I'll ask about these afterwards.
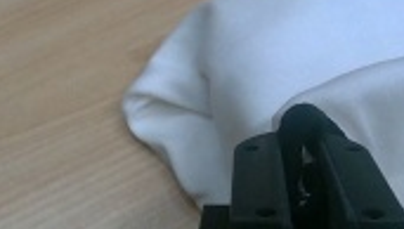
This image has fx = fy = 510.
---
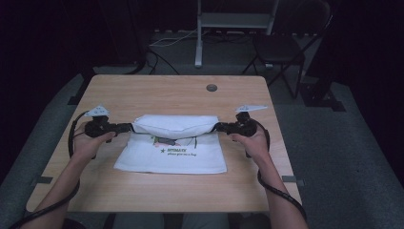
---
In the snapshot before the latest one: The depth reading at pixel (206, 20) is 7 in.
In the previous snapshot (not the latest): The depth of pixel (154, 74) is 7 in.
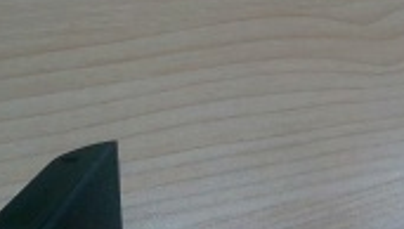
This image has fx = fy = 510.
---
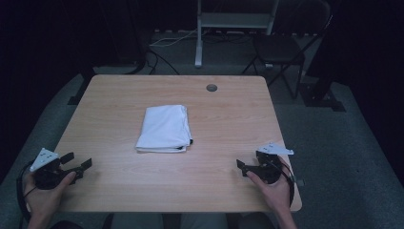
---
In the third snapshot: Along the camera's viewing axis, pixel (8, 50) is 7 in out.
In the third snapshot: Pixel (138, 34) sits 8 in from the camera.
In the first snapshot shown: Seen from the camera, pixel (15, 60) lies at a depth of 7 in.
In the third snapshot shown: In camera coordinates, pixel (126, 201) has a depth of 6 in.
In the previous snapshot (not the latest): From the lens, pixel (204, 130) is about 6 in away.
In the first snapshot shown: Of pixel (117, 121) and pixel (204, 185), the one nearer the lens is pixel (204, 185).
